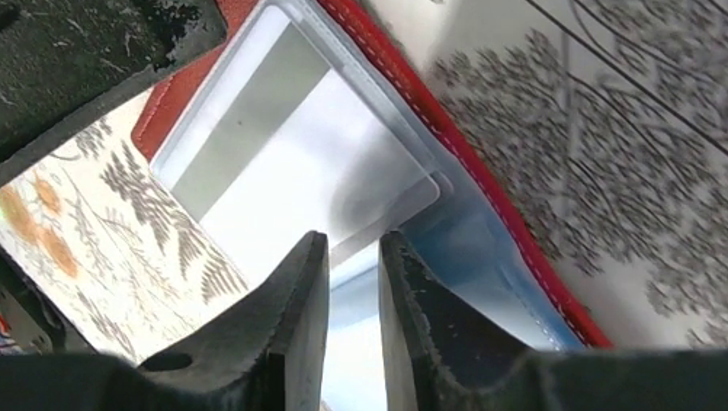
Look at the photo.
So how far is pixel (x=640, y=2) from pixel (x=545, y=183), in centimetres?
~3.9 centimetres

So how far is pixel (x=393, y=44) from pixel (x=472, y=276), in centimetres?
~5.3 centimetres

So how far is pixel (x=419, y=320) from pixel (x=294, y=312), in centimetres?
~1.9 centimetres

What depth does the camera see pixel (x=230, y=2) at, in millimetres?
~144 millimetres

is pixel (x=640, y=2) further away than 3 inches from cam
yes

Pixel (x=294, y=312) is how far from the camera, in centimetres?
~9.5 centimetres

